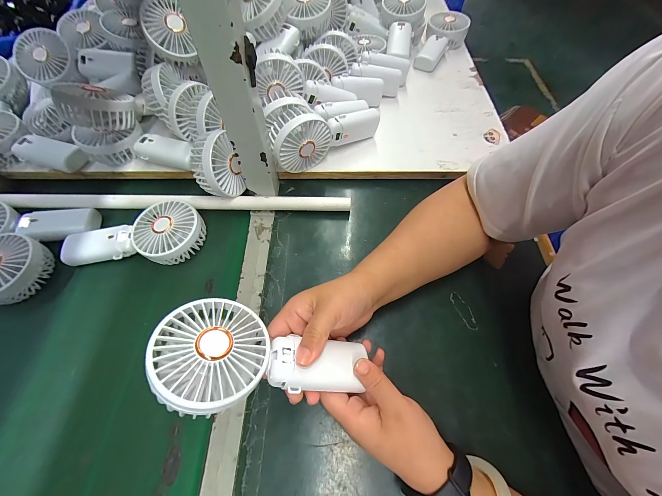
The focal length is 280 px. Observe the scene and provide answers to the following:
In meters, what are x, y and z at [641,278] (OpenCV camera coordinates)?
(0.202, 0.020, 0.182)

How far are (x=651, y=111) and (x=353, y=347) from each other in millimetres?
273

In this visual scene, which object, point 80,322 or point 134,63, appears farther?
point 134,63

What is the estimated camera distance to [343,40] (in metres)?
0.495

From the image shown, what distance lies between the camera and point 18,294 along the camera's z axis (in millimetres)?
344

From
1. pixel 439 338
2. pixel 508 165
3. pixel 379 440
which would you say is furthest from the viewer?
pixel 439 338

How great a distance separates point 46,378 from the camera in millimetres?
326

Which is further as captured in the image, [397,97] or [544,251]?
[397,97]

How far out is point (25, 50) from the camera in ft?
1.431

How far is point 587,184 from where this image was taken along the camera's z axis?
0.214m

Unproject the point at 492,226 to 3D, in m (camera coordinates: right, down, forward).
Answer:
(0.189, -0.025, 0.327)

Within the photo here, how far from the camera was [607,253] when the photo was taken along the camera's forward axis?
201 mm

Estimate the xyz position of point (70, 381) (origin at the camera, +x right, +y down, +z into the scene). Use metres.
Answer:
(-0.300, 0.154, 0.322)

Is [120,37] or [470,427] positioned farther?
[120,37]

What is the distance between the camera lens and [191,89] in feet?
1.303

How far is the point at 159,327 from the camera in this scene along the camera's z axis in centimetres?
21.4

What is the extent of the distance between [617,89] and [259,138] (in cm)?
31.2

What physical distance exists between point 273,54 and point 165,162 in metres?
0.221

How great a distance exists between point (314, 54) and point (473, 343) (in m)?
0.489

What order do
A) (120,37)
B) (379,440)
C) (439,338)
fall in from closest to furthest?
(379,440) → (439,338) → (120,37)

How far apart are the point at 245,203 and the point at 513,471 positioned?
44.1cm

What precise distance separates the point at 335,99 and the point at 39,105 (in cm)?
46.2

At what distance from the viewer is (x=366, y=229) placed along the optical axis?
1.349 feet
